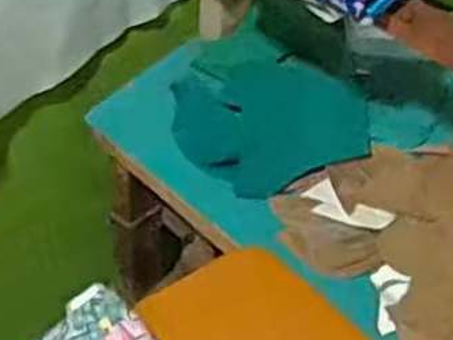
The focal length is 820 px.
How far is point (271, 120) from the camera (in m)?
0.895
